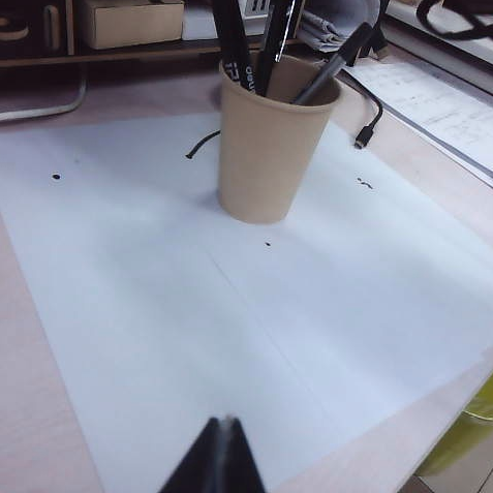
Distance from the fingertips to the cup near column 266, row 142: 202 mm.
